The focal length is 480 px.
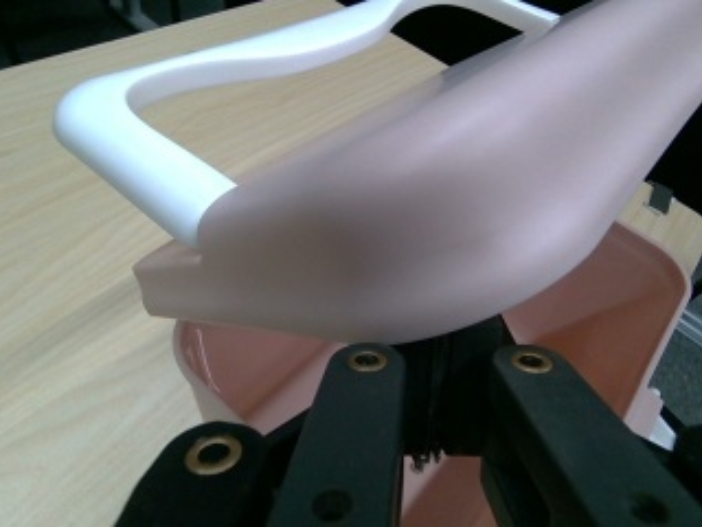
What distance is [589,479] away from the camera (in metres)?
0.049

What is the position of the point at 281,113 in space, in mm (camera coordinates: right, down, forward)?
(-69, -152, 487)

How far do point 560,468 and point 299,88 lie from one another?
518 millimetres

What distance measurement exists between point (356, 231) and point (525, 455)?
0.040 m

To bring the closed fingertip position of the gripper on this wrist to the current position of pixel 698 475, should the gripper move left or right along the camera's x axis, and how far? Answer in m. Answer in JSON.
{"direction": "right", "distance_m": 0.023}

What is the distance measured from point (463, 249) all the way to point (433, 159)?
15mm

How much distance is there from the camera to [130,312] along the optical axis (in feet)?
1.064

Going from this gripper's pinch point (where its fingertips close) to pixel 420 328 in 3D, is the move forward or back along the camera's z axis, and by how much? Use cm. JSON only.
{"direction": "back", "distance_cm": 3.3}

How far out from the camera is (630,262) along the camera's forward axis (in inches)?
10.21

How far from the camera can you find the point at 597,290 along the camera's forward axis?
0.929 ft

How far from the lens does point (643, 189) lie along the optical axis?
494mm

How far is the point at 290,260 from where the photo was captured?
8.6 cm

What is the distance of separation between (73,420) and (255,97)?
1.130 feet

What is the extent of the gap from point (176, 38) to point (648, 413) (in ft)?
1.881

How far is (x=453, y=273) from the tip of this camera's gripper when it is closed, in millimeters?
38

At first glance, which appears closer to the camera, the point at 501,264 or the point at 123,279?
the point at 501,264

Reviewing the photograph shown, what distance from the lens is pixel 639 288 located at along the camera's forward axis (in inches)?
10.34

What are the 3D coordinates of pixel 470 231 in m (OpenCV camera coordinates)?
(0.019, -0.005, 0.073)

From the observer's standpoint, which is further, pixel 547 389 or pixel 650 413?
pixel 650 413

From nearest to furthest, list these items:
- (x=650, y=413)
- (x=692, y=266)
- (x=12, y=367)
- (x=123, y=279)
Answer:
(x=650, y=413), (x=12, y=367), (x=123, y=279), (x=692, y=266)

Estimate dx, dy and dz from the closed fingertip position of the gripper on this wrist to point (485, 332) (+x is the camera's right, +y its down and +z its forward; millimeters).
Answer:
(7, 4, -31)

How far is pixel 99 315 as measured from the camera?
321 mm

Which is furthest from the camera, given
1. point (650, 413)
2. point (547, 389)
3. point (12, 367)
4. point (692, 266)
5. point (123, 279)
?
point (692, 266)

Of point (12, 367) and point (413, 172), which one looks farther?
point (12, 367)

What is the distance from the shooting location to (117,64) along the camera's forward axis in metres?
0.500

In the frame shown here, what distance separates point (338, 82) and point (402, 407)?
523 millimetres

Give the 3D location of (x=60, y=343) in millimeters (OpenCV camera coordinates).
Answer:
(-180, 50, 305)
